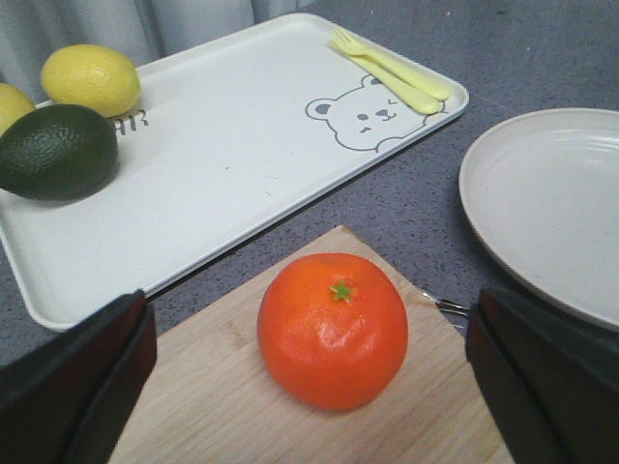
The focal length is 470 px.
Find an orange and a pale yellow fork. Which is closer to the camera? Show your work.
Orange: pixel (334, 330), depth ≈ 20.3 cm
Pale yellow fork: pixel (410, 75), depth ≈ 44.4 cm
Depths: 20.3 < 44.4
Answer: orange
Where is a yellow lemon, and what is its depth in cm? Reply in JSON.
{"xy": [92, 79], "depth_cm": 39.0}
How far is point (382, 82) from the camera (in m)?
0.455
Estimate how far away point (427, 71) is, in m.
0.446
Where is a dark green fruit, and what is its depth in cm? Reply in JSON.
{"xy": [57, 151], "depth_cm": 32.2}
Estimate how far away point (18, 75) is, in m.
0.456
